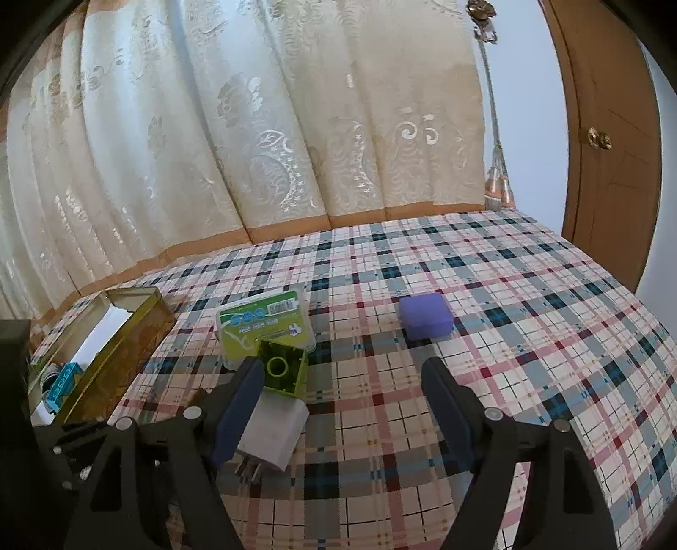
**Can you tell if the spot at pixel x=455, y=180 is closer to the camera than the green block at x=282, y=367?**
nope

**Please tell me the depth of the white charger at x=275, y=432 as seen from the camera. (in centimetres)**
Looks like 13.7 centimetres.

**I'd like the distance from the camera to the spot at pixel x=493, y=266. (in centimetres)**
I'd estimate 28.1 centimetres.

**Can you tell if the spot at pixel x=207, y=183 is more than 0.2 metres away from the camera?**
yep

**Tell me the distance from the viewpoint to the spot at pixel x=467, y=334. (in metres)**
About 0.204 metres from the camera.

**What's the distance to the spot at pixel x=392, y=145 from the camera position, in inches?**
14.2 inches or so.

